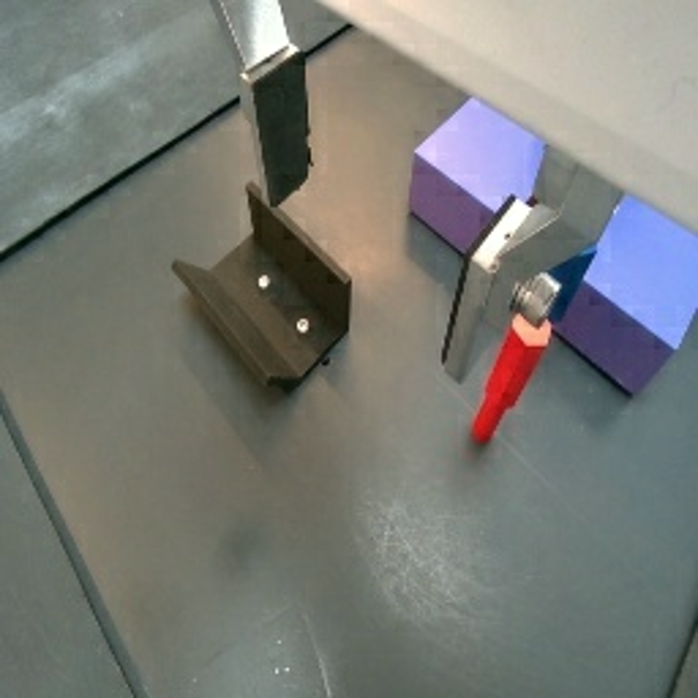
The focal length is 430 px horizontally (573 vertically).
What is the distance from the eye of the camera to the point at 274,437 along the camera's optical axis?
319 mm

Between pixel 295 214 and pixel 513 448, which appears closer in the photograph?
pixel 513 448

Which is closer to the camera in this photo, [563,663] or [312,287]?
[563,663]

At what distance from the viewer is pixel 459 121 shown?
0.40m

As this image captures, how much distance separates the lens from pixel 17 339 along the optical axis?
0.35 meters

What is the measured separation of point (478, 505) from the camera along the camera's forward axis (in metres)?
0.30

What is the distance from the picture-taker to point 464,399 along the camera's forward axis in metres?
0.33

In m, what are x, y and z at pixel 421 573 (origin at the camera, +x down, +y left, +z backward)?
(0.111, -0.052, -0.278)

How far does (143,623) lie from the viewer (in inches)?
10.42

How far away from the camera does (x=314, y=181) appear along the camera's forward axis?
0.44m

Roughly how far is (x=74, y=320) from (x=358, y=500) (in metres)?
0.27

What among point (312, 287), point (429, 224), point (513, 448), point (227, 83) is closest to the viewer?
point (513, 448)

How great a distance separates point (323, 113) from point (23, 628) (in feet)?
1.45

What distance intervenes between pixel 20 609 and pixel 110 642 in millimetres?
55

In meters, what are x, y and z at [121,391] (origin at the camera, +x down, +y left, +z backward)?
(0.025, 0.174, -0.335)

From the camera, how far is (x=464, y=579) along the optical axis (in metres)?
0.28

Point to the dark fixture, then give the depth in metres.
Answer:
(268,287), 0.373 metres

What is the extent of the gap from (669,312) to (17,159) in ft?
1.83
